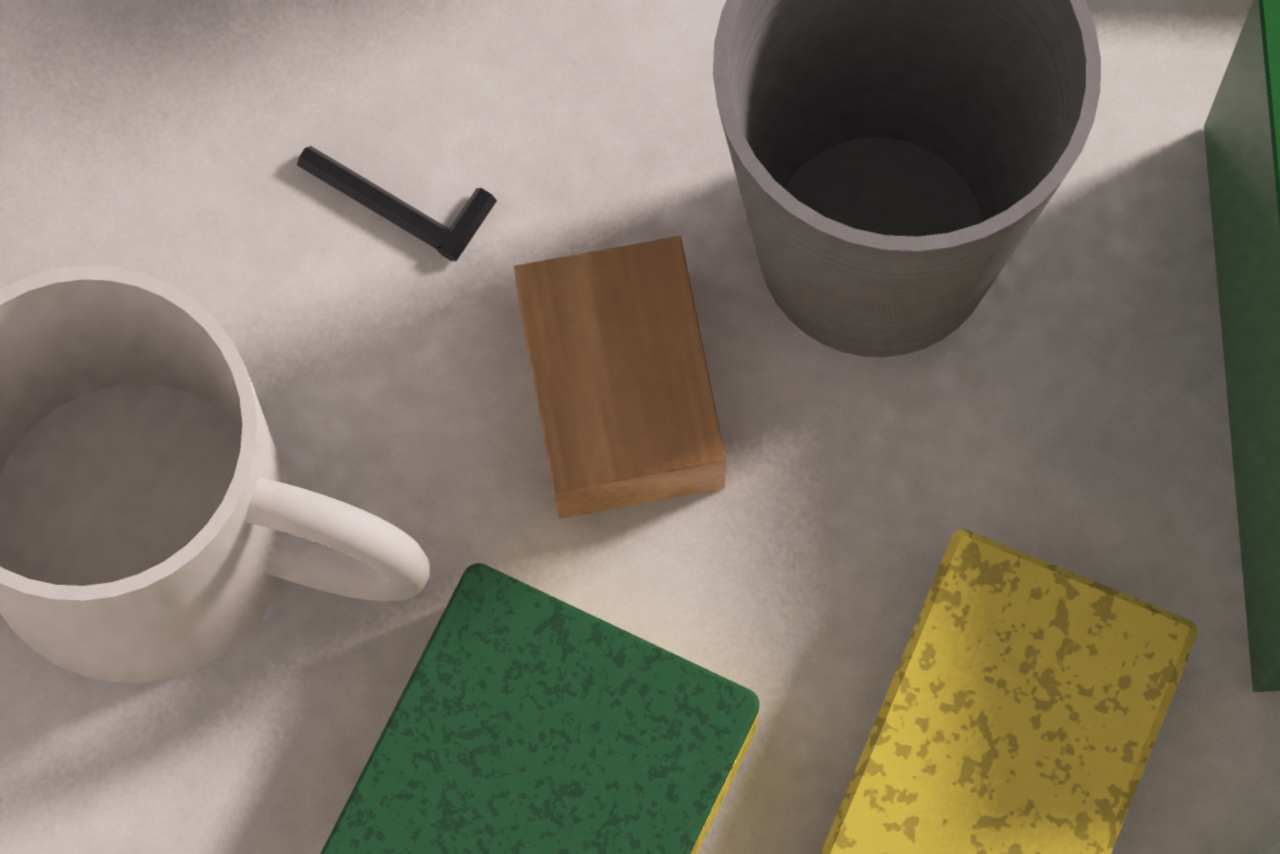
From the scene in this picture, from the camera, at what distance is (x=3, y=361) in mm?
816

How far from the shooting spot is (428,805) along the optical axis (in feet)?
2.67

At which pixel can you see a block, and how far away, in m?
[620, 377], 0.844 m

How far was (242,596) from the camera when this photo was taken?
2.711ft

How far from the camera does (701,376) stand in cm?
84.4

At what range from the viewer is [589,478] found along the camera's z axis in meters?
0.84

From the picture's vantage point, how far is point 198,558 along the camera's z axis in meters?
0.78

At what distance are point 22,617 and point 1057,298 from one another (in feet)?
0.81

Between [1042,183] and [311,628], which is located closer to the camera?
[1042,183]

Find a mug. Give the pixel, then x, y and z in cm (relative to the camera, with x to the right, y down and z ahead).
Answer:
[148,480], at (-11.1, 1.2, 85.8)

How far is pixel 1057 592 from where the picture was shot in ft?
2.70

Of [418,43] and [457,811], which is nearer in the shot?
[457,811]

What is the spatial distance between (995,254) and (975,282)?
24 mm

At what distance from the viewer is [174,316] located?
2.625 feet

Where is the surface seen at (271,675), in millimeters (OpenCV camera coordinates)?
(-82, 55, 850)

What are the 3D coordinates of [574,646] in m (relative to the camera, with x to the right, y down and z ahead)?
(-0.014, 0.047, 0.823)

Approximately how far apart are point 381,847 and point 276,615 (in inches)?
2.72

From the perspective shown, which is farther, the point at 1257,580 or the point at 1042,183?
the point at 1257,580

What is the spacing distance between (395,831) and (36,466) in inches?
4.87
